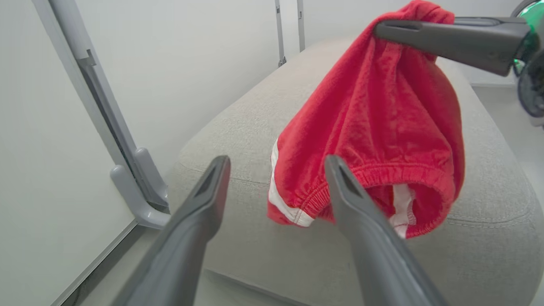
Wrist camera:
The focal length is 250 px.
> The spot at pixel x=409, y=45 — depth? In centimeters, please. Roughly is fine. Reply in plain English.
The camera is separated from the spot at pixel x=409, y=45 by 15 centimeters.
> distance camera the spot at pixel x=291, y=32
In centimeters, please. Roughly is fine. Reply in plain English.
The depth of the spot at pixel x=291, y=32 is 140 centimeters.
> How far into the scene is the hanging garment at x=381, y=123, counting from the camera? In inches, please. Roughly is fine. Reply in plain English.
The hanging garment at x=381, y=123 sits 7 inches from the camera.
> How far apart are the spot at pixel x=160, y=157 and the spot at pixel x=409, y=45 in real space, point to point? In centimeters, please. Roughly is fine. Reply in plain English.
As the crow flies, the spot at pixel x=160, y=157 to the spot at pixel x=409, y=45 is 73 centimeters.
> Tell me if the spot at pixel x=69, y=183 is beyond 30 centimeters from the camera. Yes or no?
Yes.
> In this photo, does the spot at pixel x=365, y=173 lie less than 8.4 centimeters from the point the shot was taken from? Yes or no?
No.
